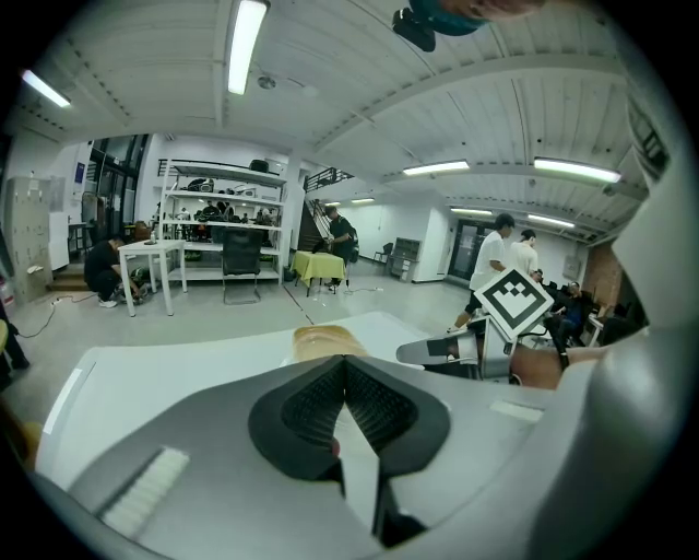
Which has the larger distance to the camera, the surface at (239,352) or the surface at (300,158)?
surface at (300,158)

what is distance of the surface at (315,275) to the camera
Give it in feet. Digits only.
8.3

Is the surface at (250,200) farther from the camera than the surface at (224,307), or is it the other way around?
surface at (250,200)

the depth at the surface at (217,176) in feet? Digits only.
7.2

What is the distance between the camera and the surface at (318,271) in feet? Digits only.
8.4

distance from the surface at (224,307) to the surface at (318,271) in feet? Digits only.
4.7

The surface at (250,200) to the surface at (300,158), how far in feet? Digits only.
5.1

